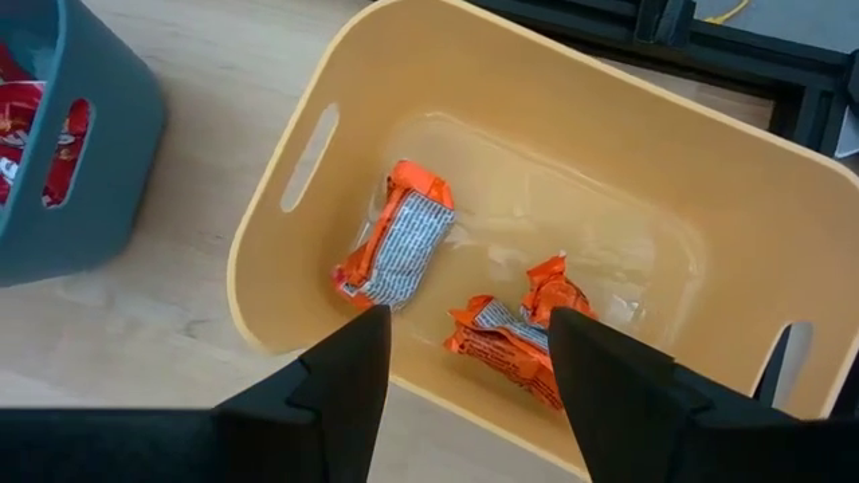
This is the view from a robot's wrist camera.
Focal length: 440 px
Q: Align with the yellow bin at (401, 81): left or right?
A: left
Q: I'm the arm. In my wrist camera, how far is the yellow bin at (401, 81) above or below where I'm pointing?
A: 5.6 centimetres up
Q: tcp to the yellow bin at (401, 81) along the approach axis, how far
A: about 11.4 centimetres
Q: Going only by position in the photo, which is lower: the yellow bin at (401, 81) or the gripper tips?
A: the gripper tips
